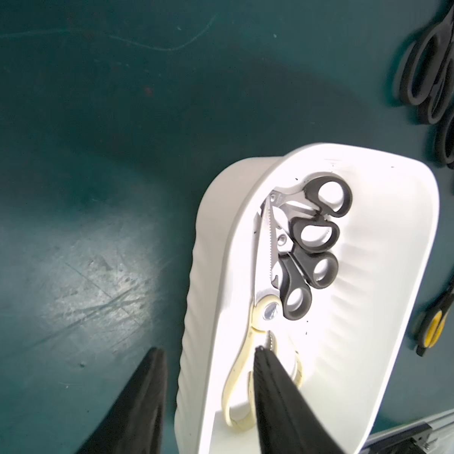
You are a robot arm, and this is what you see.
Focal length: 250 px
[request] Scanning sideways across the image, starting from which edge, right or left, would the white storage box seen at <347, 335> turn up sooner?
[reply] right
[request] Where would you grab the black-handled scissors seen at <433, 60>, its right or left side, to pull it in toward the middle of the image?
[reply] left
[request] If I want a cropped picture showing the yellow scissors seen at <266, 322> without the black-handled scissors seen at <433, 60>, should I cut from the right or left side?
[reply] right
